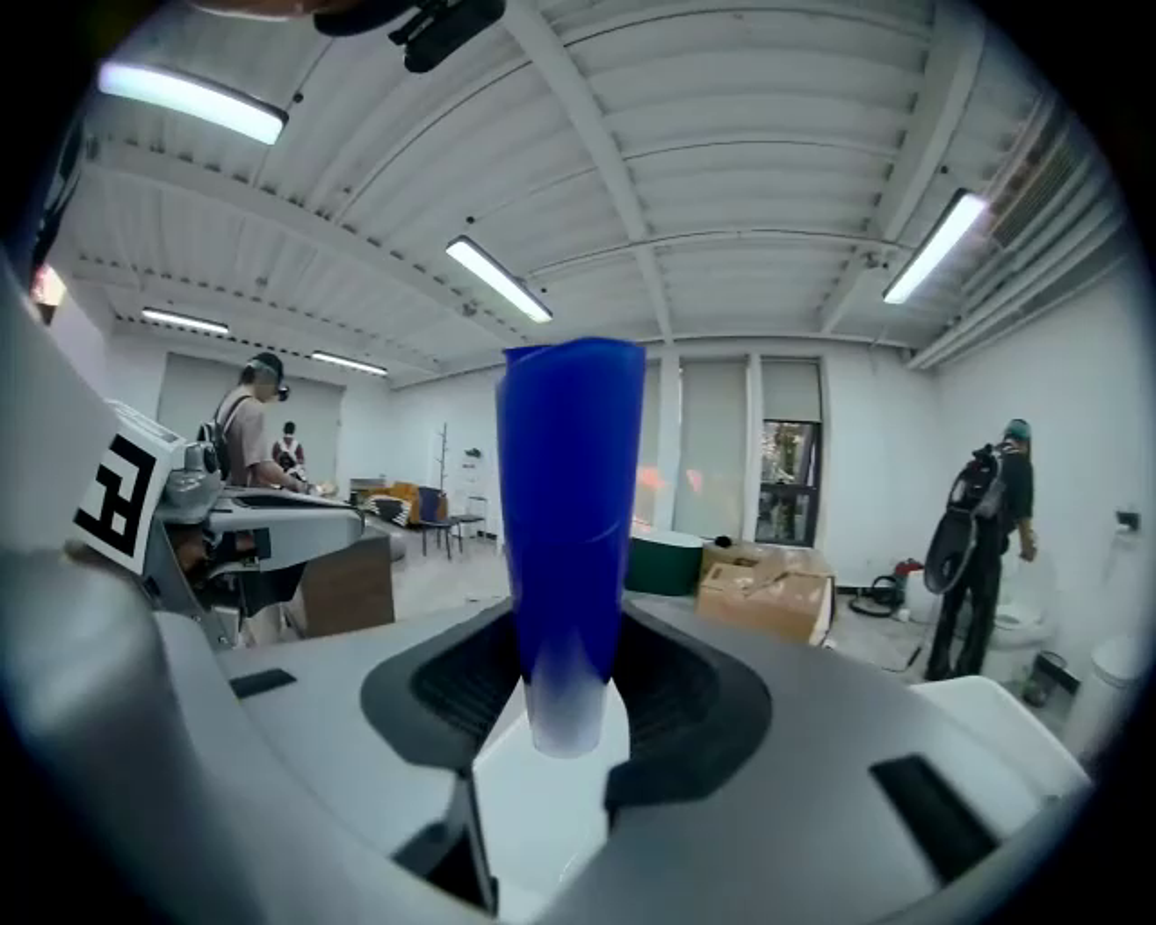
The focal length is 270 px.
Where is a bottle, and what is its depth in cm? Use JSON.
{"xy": [571, 526], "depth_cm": 6.0}
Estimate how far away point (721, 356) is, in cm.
280.2
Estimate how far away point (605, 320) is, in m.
2.94
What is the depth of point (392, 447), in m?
5.07
